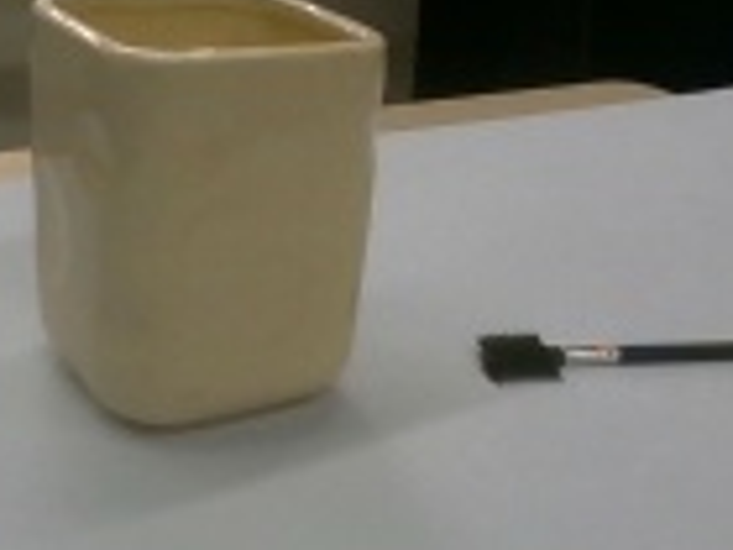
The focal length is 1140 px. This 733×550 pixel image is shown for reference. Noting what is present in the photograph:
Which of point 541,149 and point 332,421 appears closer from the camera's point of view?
point 332,421

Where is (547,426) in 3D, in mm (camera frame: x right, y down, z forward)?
(55, 47, 352)

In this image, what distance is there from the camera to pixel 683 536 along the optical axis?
30.7cm

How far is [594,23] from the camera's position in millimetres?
1651

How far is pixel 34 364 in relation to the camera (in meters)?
0.354

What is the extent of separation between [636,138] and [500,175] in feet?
0.394

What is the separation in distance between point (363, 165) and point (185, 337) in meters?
0.069

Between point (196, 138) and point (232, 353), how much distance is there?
65mm

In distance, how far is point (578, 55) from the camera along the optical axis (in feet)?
5.459

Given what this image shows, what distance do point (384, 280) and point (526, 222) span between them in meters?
0.100

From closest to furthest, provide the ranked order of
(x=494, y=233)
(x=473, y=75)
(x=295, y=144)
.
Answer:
1. (x=295, y=144)
2. (x=494, y=233)
3. (x=473, y=75)

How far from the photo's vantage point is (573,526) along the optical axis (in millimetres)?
305

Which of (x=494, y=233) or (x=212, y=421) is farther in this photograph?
(x=494, y=233)

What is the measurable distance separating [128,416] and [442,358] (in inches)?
4.58

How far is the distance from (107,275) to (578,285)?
0.711 feet

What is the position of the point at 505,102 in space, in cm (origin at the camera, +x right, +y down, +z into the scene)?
(8.9, -11.2, 77.5)

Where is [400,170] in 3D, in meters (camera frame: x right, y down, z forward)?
(0.015, -0.050, 0.564)

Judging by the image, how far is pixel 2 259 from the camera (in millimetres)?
423

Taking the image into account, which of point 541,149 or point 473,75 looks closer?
point 541,149

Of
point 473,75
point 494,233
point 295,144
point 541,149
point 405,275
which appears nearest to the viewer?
point 295,144

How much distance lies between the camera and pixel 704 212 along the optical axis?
54.6 cm

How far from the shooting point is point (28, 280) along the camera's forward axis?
1.344ft

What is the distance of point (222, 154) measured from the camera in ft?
0.957
